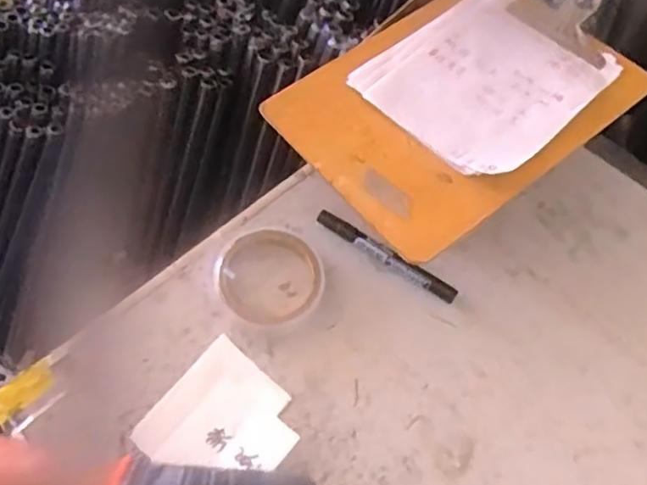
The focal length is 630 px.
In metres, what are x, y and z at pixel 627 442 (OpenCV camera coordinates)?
(0.230, 0.152, 0.536)

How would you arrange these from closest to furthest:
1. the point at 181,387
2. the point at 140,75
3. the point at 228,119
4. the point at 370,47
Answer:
1. the point at 181,387
2. the point at 370,47
3. the point at 140,75
4. the point at 228,119

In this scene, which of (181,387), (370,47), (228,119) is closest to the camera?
(181,387)

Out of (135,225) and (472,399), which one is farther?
(135,225)

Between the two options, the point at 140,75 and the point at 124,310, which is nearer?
the point at 124,310

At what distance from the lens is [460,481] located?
509mm

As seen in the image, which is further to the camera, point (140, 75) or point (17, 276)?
point (17, 276)

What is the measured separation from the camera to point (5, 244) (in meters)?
0.888

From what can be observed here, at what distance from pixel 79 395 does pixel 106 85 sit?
15.94 inches

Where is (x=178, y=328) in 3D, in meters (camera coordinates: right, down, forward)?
(-0.127, 0.074, 0.543)

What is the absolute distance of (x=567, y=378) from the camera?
0.558 meters

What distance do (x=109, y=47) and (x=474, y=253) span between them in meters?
0.510

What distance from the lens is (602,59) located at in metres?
0.569

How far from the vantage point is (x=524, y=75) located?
0.549 m

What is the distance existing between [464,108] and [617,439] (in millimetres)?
284

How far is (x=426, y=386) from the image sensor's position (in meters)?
0.542

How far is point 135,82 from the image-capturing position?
75.1 centimetres

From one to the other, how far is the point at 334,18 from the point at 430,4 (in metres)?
0.245

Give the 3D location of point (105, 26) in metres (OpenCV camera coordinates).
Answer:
(-0.275, -0.273, 0.752)

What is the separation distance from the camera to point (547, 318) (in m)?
0.582

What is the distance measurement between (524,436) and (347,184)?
0.240 meters

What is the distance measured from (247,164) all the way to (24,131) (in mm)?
321

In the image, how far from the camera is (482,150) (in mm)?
511
